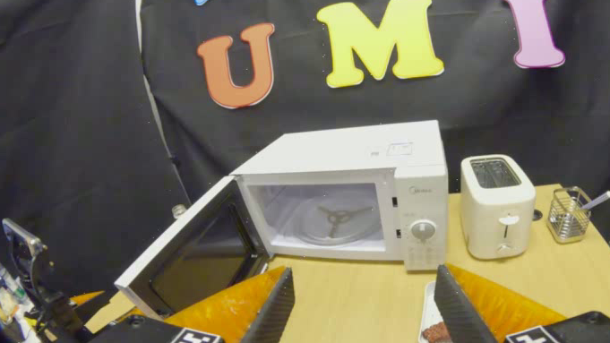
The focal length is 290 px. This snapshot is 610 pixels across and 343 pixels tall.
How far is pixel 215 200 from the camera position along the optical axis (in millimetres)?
508

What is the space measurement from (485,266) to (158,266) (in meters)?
0.552

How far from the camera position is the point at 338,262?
579mm

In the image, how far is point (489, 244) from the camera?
0.431 m

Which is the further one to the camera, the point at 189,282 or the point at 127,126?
the point at 127,126

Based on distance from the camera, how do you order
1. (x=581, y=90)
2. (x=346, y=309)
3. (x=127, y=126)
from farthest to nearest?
(x=127, y=126) → (x=581, y=90) → (x=346, y=309)

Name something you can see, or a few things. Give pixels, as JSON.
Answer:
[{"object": "white microwave oven", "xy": [350, 198]}]

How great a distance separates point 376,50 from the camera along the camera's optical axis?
0.767 metres

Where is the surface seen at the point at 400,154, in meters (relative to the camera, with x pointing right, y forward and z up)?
(0.163, 0.470, 0.033)

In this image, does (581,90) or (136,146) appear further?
(136,146)

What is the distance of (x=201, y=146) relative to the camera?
1.118m

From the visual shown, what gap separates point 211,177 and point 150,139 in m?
0.322

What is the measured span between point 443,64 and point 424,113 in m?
0.177

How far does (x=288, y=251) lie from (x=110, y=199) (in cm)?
76.0

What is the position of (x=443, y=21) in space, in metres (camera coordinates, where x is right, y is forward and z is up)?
(0.382, 0.651, 0.496)

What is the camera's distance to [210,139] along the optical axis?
1.079 meters

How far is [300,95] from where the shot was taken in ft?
2.922

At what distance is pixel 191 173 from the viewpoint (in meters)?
1.195
